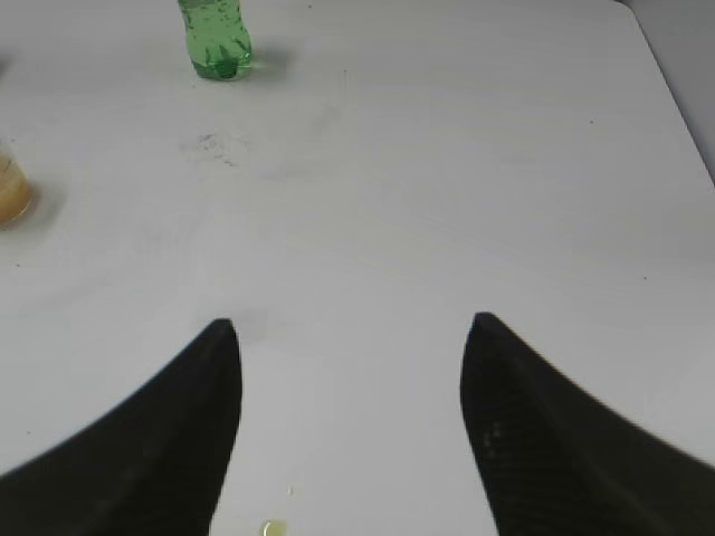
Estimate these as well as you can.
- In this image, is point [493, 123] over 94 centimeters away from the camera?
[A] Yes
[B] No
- B
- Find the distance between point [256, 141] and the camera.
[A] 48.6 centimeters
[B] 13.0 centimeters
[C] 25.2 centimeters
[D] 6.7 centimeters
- A
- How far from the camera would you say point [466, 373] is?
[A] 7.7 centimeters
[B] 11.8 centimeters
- B
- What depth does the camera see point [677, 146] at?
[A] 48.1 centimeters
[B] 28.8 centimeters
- A
